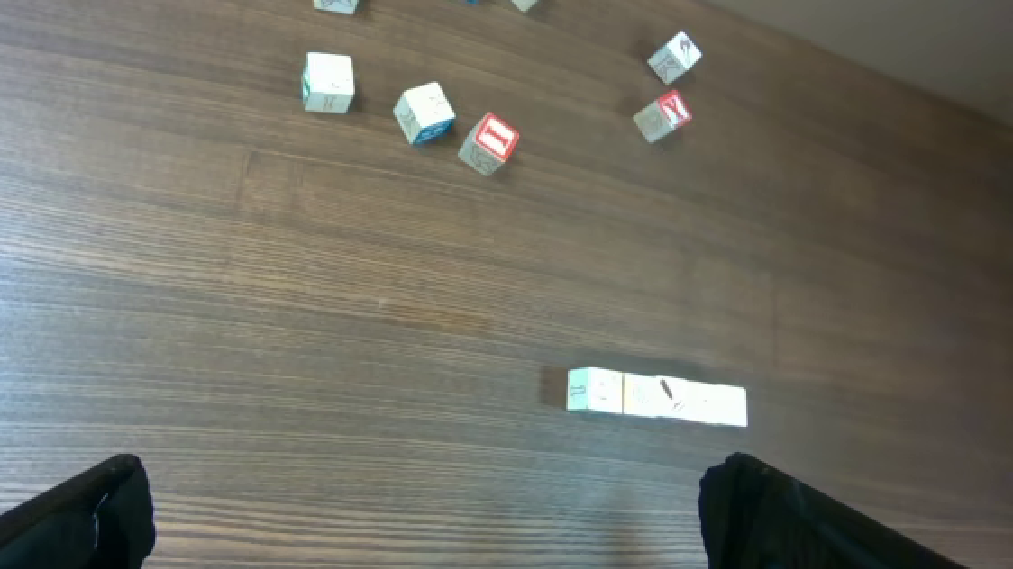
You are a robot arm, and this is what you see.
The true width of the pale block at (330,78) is 3.5 cm.
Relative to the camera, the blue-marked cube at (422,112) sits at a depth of 42.0 cm.
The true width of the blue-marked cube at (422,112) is 3.8 cm.
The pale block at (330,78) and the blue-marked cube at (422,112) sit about 6.8 cm from each other.
